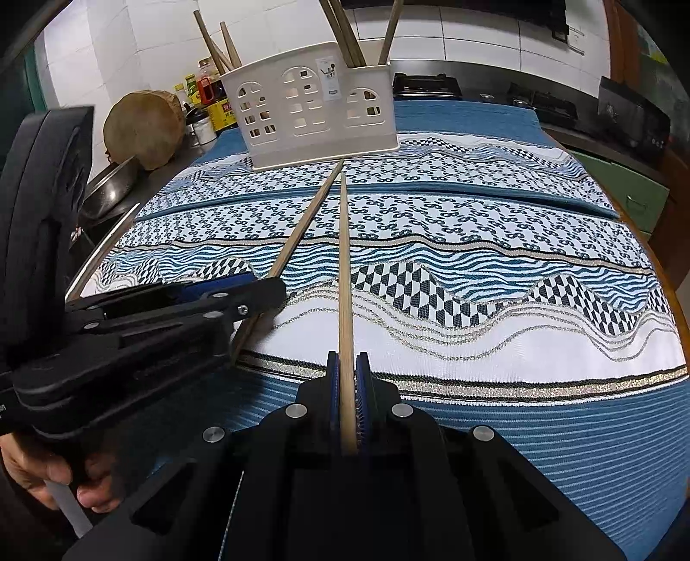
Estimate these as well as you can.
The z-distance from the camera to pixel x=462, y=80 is 70 centimeters.
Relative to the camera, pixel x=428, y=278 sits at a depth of 15 centimeters.
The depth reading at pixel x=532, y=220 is 17 centimeters.
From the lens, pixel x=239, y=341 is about 15 centimeters away.
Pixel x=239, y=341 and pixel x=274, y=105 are 26 centimeters apart.
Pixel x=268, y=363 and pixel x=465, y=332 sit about 11 centimeters from each other.
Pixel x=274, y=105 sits 24 centimeters from the camera.
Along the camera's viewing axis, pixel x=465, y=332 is 13 centimeters out.
